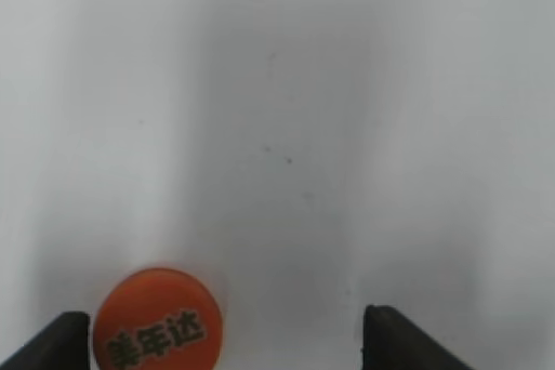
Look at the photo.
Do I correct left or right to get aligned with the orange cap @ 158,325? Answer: Left
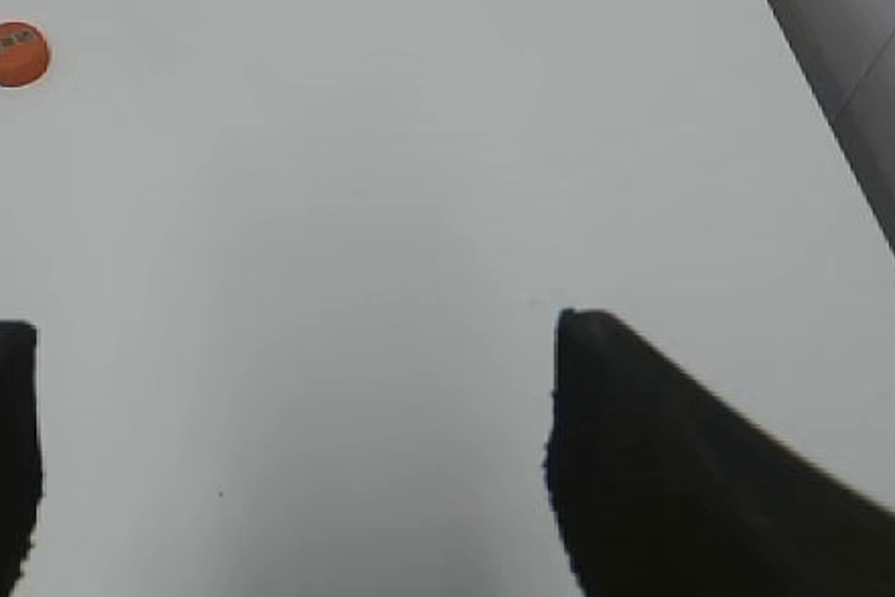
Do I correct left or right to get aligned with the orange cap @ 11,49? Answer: Left
